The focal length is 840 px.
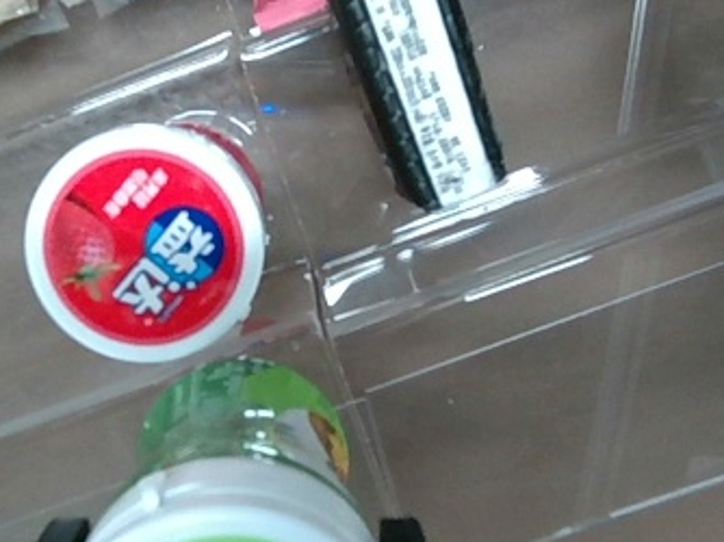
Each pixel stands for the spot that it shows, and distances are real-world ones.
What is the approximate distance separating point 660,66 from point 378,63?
19.2 centimetres

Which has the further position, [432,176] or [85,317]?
[432,176]

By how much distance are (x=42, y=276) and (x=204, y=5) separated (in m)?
0.187

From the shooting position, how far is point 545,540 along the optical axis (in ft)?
1.286

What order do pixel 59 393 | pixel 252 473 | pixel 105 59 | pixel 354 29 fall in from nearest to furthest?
1. pixel 252 473
2. pixel 354 29
3. pixel 105 59
4. pixel 59 393

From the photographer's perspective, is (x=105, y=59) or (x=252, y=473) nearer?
(x=252, y=473)

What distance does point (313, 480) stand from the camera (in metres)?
0.144

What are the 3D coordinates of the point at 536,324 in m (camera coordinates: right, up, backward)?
(0.075, -0.023, -0.371)

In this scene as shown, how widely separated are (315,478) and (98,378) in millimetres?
240

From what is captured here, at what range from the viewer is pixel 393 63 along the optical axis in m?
0.211

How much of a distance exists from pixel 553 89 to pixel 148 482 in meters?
0.270

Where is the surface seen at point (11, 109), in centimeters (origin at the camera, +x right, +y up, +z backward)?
(-14.6, 6.8, -33.7)

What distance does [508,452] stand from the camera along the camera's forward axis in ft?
1.251

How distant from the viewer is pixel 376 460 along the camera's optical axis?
37.6cm

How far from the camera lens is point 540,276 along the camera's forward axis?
14.44 inches

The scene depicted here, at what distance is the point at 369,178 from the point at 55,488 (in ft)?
0.647

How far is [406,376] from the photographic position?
370 mm

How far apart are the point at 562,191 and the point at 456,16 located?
0.166 m

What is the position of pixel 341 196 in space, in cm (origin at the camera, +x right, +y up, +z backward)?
(-0.9, 3.2, -35.5)

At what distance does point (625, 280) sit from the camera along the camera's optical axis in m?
0.370

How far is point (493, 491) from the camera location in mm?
385

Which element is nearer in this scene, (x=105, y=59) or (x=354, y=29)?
(x=354, y=29)

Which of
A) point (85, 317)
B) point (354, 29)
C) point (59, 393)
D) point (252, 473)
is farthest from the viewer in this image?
point (59, 393)
